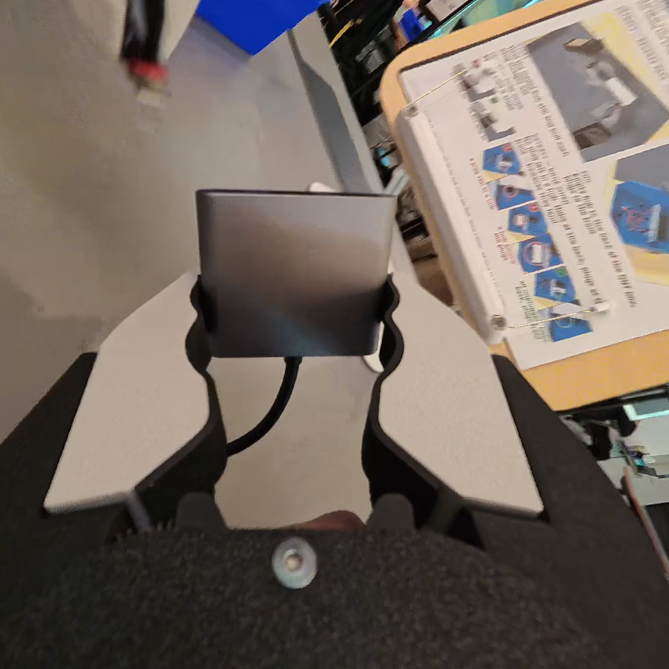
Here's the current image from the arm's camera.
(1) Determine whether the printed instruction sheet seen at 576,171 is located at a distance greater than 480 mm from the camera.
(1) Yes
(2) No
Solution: (2) No
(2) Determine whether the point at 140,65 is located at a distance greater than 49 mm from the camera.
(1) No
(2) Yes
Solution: (2) Yes
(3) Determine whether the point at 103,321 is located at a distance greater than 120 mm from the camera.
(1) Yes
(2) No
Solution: (1) Yes
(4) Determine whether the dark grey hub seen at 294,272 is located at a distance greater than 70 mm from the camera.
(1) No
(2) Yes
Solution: (2) Yes
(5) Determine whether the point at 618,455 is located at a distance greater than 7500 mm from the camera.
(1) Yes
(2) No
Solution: (2) No
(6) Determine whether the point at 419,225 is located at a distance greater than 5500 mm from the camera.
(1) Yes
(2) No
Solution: (2) No
